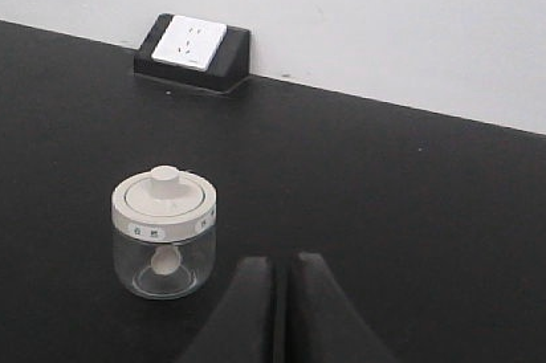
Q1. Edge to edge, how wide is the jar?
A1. 76 mm

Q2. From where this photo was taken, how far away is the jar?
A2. 489 mm

